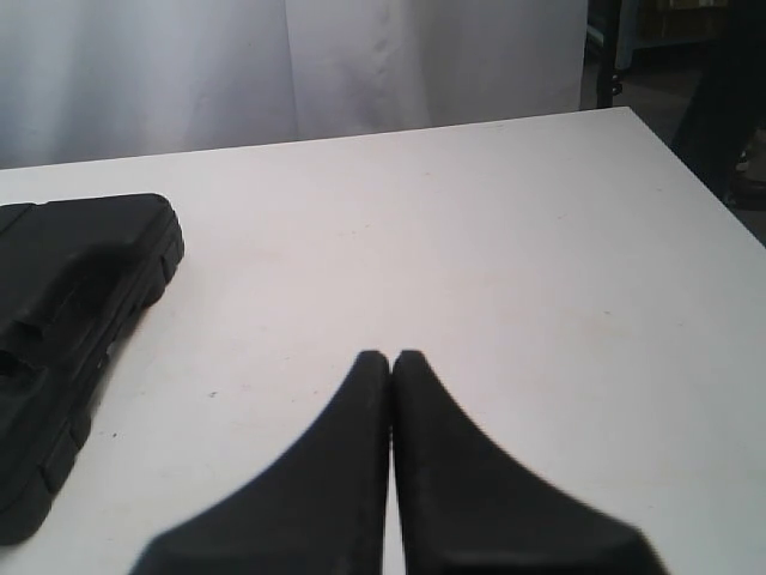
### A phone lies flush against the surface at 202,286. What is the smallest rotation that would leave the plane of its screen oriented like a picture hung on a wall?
About 90 deg

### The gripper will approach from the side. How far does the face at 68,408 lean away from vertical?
About 3 deg

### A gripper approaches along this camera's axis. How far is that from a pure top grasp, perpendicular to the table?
About 53 deg

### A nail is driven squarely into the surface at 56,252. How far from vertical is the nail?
About 4 deg

